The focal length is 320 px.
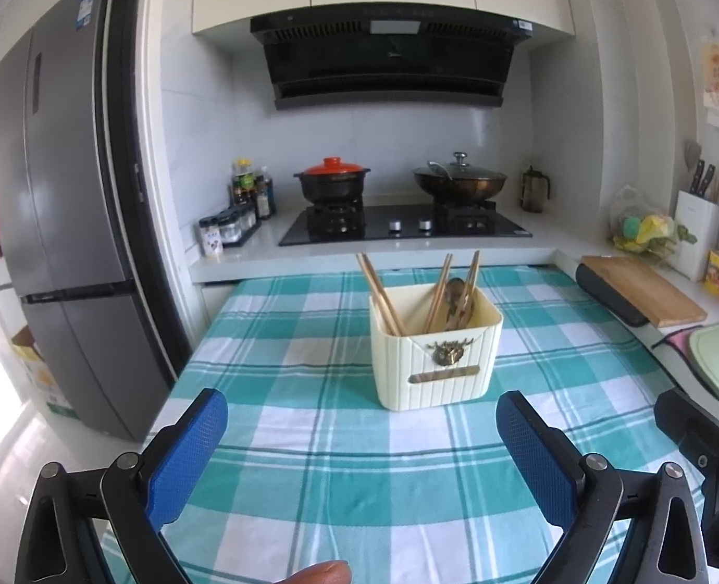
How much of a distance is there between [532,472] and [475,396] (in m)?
0.37

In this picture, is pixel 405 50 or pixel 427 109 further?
pixel 427 109

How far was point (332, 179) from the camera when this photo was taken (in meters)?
0.94

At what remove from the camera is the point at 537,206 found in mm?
1166

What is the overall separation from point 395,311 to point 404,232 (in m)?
0.51

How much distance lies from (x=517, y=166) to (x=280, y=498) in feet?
4.74

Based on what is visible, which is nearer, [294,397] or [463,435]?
[463,435]

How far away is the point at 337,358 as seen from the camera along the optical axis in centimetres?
52.6

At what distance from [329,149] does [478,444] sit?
1.18 m

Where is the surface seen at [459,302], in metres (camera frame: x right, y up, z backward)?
(0.148, -0.016, -0.460)

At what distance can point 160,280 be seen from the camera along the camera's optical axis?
29.06 inches

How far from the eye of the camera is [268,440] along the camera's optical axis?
375mm

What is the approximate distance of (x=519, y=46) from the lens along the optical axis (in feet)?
3.13

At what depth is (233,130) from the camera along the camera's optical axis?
1113 millimetres

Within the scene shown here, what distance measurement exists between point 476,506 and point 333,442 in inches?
7.56

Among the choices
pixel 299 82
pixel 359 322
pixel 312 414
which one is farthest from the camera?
pixel 299 82

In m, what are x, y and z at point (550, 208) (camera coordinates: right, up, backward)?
(0.775, 0.346, -1.113)

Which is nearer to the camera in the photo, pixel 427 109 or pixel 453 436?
pixel 453 436

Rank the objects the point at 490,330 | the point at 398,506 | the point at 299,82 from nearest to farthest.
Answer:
1. the point at 398,506
2. the point at 490,330
3. the point at 299,82

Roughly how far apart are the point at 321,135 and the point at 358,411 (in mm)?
1115

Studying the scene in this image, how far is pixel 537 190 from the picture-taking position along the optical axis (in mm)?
1135

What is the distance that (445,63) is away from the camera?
0.92 meters

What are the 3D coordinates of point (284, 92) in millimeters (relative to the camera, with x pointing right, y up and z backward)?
(-279, 751, -1018)
